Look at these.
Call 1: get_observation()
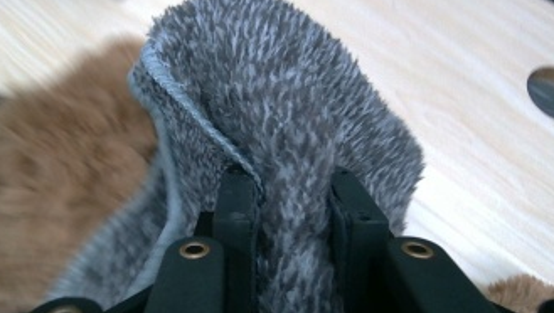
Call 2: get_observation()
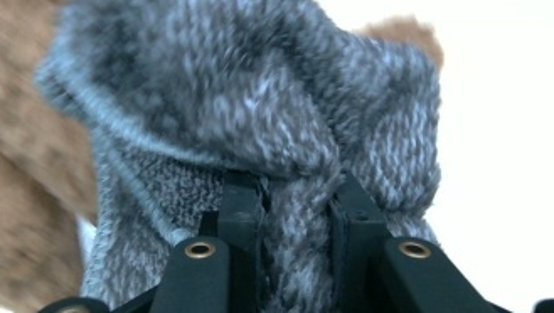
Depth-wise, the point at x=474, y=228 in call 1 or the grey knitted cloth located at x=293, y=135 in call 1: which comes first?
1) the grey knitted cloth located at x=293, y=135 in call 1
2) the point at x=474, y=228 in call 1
1
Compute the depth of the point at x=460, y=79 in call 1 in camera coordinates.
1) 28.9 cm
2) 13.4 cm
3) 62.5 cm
1
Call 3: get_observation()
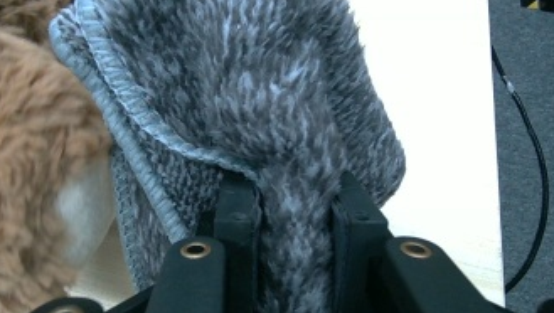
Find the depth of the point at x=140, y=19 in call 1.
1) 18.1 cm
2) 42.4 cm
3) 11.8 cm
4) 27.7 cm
4
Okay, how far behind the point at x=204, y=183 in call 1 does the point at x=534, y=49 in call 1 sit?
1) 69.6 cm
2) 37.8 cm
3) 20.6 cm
3
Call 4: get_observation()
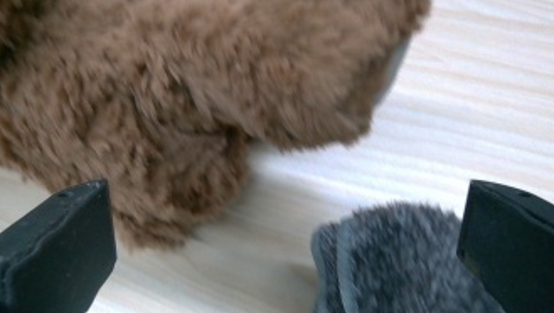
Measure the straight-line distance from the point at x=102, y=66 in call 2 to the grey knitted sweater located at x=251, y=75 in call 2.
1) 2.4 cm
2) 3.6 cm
2
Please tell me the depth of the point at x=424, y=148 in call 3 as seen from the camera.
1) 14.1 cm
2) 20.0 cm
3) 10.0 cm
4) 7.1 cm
2
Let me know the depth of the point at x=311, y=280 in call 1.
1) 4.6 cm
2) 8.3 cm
2
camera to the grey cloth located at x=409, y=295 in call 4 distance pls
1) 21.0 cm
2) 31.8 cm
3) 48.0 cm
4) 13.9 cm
4
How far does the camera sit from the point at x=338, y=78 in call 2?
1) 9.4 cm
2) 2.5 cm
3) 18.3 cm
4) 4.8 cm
1
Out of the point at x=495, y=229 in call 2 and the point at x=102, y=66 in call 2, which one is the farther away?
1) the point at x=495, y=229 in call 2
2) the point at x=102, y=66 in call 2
1
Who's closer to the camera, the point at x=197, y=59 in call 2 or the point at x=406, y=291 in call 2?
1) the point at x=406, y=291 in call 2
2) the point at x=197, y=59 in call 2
1
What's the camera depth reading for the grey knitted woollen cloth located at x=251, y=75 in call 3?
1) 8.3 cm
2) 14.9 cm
1
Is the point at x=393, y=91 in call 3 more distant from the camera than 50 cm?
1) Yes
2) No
2
